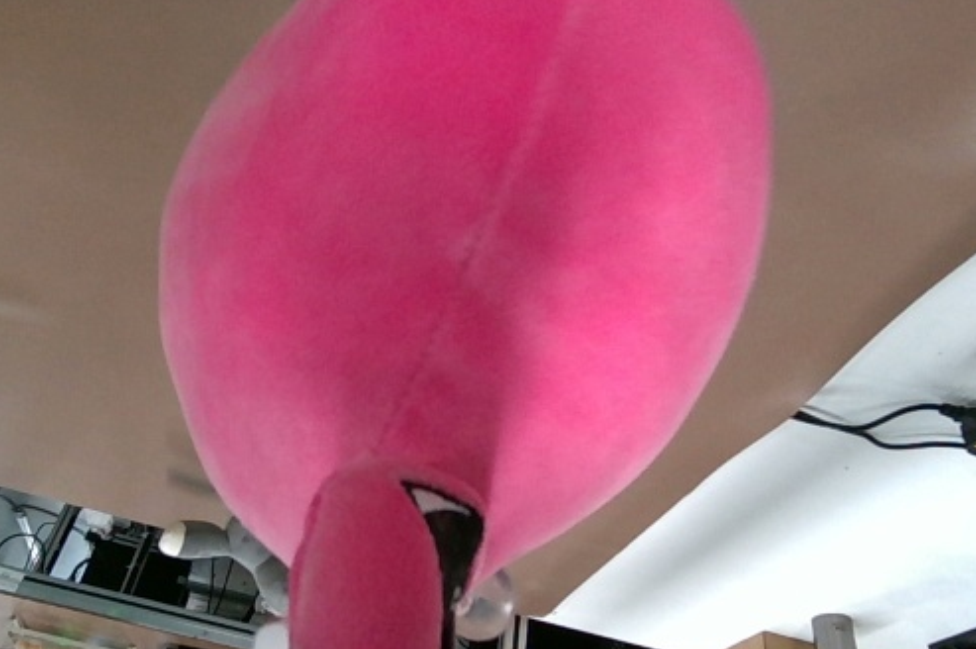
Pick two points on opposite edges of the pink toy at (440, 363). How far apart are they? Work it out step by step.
True span: about 12.8 cm
Endpoints: (173, 192), (626, 483)
Apparent span = sqrt((626 - 173)^2 + (483 - 192)^2) = 538 px
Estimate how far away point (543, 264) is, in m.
0.161
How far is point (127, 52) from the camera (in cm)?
56.3
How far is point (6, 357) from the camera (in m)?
0.945
